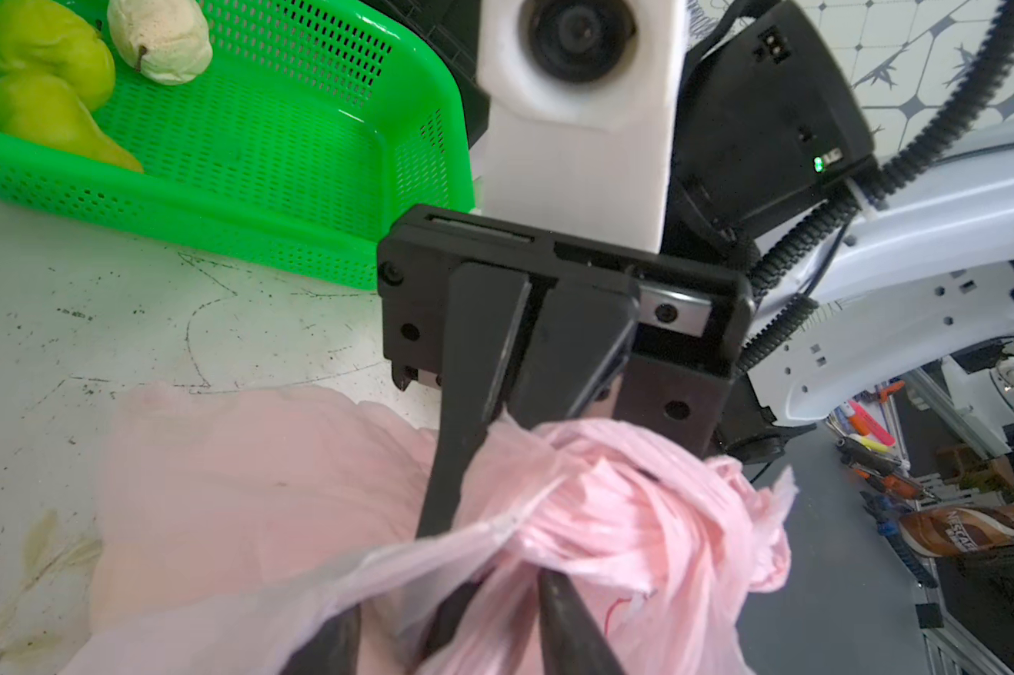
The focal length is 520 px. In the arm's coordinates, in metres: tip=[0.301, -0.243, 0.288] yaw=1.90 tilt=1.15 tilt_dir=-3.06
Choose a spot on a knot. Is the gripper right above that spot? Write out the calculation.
Knot: pixel (625, 517)
Spot straight below the gripper: (450, 597)
Gap right in the picture: about 0.023 m
Gap up in the picture: about 0.010 m
Picture right, in the arm's axes = (cos(yaw), sin(yaw)) = (cos(1.90), sin(1.90)) = (-0.323, 0.946)
Picture up, in the arm's axes = (-sin(yaw), cos(yaw)) = (-0.946, -0.323)
Move = gap right * picture right + gap up * picture up = 0.023 * (-0.323, 0.946) + 0.010 * (-0.946, -0.323) = (-0.017, 0.019) m
New position = tip + move = (0.301, -0.243) + (-0.017, 0.019) = (0.284, -0.224) m
Length of the move = sqrt((-0.017)^2 + 0.019^2) = 0.025 m
Lined up (within 0.02 m)? 0.025 >= 0.02, so no
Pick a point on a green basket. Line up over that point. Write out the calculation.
Green basket: pixel (233, 218)
Spot straight below the gripper: (450, 597)
Gap right in the picture: about -0.056 m
Gap up in the picture: about 0.209 m
Picture right, in the arm's axes = (cos(yaw), sin(yaw)) = (cos(1.90), sin(1.90)) = (-0.323, 0.946)
Picture up, in the arm's axes = (-sin(yaw), cos(yaw)) = (-0.946, -0.323)
Move = gap right * picture right + gap up * picture up = -0.056 * (-0.323, 0.946) + 0.209 * (-0.946, -0.323) = (-0.180, -0.120) m
New position = tip + move = (0.301, -0.243) + (-0.180, -0.120) = (0.121, -0.363) m
Length of the move = sqrt((-0.180)^2 + (-0.120)^2) = 0.216 m
Already lined up (within 0.02 m)? 0.216 >= 0.02, so no
